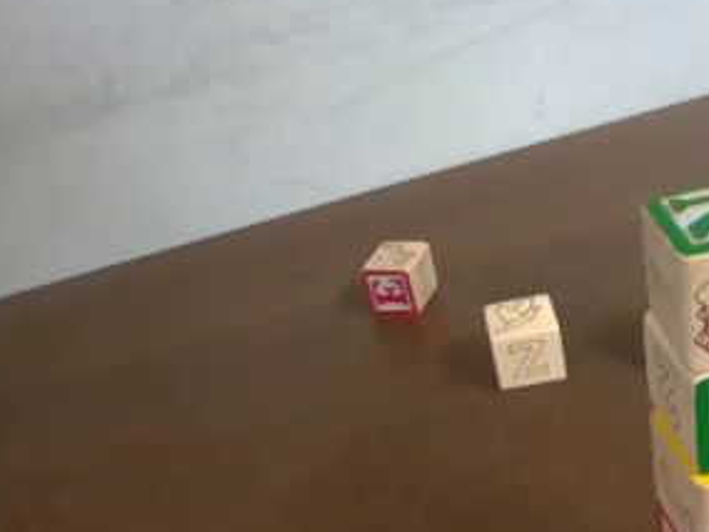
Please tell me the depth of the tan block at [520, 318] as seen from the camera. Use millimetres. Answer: 371 mm
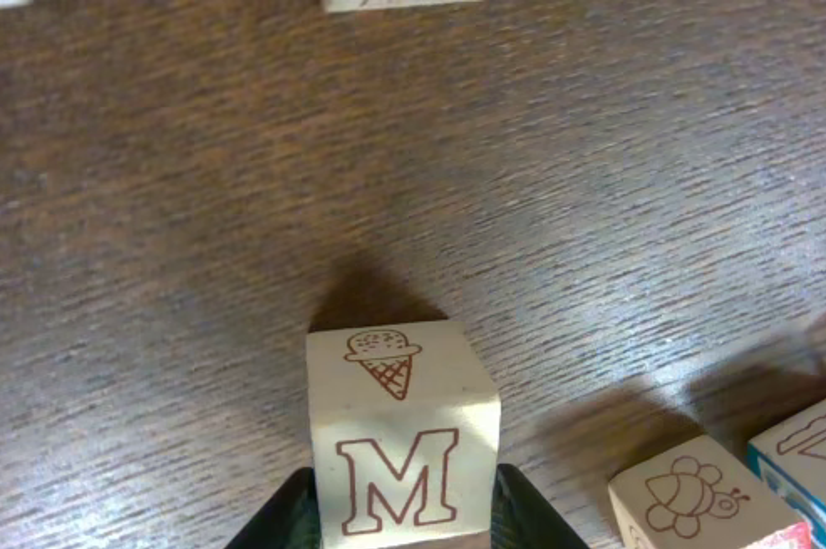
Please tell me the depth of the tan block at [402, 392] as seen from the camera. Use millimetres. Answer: 88 mm
